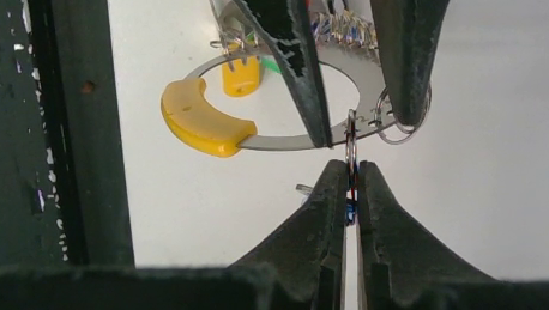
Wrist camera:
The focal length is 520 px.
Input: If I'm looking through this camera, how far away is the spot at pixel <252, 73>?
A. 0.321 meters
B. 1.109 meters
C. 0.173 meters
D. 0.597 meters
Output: A
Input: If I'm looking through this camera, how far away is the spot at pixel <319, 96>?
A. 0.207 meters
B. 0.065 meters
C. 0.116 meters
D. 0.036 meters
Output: C
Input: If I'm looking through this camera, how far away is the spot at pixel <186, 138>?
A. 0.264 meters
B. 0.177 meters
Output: B
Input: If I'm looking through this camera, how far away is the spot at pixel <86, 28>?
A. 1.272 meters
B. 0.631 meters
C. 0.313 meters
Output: C
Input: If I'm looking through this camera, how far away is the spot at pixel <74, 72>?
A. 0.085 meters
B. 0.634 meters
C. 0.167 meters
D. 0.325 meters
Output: D
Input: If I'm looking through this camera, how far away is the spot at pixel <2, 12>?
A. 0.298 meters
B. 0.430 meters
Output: A
